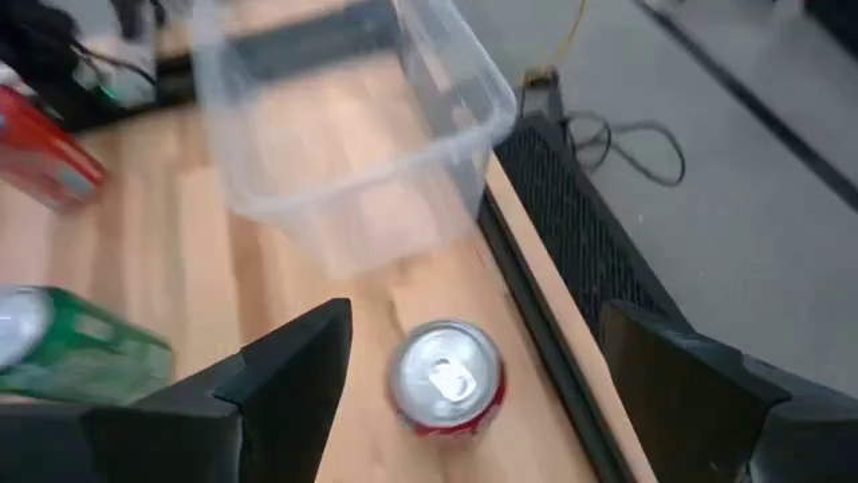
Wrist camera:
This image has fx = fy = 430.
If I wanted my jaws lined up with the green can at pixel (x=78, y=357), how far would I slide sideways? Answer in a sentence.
For the fingers to line up with the green can at pixel (x=78, y=357), the hand should shift 0.235 metres to the left.
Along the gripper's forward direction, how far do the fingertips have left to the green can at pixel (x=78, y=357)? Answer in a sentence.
Counting only the direction the gripper points, the green can at pixel (x=78, y=357) is ahead of the jaw tips by 0.130 metres.
